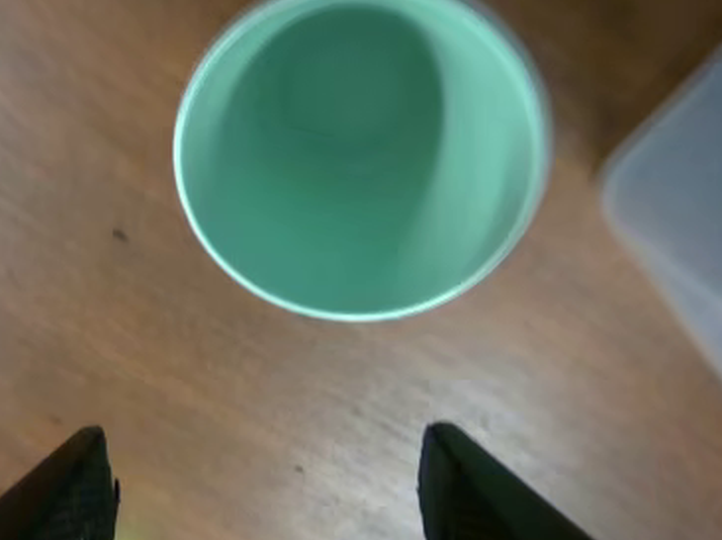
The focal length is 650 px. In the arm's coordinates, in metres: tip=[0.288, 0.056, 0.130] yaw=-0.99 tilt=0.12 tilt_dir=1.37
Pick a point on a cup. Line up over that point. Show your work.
Cup: pixel (361, 129)
Where the gripper would land: (293, 274)
Offset right in the image ≈ 0.018 m
Offset up in the image ≈ 0.020 m
Image right, in the arm's axes = (cos(yaw), sin(yaw)) = (cos(-0.99), sin(-0.99)) = (0.549, -0.836)
Image up, in the arm's axes = (-sin(yaw), cos(yaw)) = (0.836, 0.549)
Move = offset right * image right + offset up * image up = 0.018 * (0.549, -0.836) + 0.020 * (0.836, 0.549) = (0.027, -0.004) m
Goal = tip + move = (0.288, 0.056) + (0.027, -0.004) = (0.315, 0.052) m
Length of the move = sqrt(0.027^2 + (-0.004)^2) = 0.027 m
Lined up before the move (within 0.02 m)? 0.027 >= 0.02, so no
